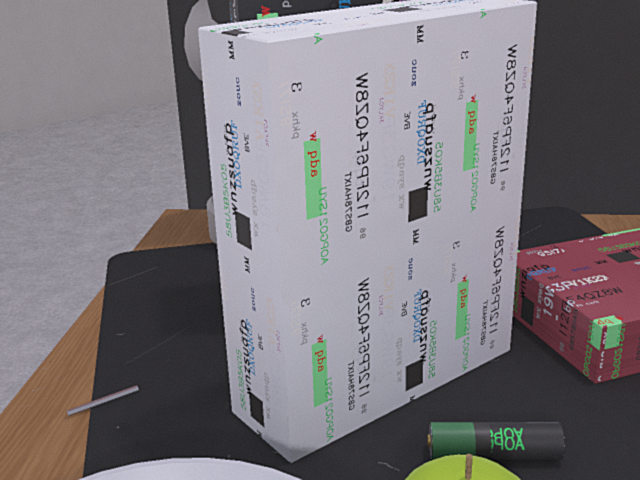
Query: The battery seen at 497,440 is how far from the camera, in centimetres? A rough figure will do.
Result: 38 cm
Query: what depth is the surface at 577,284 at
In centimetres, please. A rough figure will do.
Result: 48 cm
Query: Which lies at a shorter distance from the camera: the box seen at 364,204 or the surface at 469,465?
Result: The surface at 469,465
